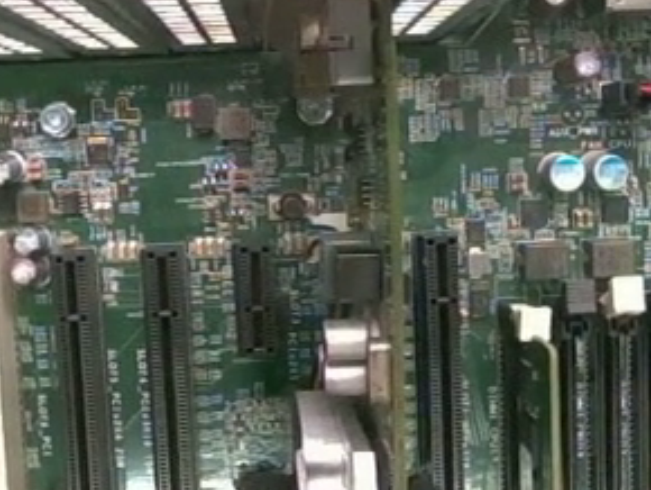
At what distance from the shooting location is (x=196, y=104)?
200 mm

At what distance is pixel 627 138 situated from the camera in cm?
20.5

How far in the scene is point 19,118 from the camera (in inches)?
7.83

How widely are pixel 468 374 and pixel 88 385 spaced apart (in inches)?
3.46

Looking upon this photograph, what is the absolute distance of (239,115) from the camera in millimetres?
200

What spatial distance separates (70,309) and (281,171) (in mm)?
57

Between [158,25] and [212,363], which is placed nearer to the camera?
[158,25]

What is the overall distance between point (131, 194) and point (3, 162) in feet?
0.095

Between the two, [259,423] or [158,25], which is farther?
[259,423]

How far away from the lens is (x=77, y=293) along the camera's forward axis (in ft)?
0.650

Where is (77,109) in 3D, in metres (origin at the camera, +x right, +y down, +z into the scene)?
(-0.057, -0.031, 0.199)

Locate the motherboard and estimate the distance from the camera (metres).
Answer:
(138, 131), 0.200 metres

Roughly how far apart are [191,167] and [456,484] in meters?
0.095

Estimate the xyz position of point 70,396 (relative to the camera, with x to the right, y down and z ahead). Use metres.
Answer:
(-0.059, 0.035, 0.203)

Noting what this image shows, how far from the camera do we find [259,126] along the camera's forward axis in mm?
202

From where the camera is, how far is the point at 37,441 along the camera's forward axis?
0.674 ft

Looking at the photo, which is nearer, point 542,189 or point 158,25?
point 158,25

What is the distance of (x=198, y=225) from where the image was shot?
203 millimetres
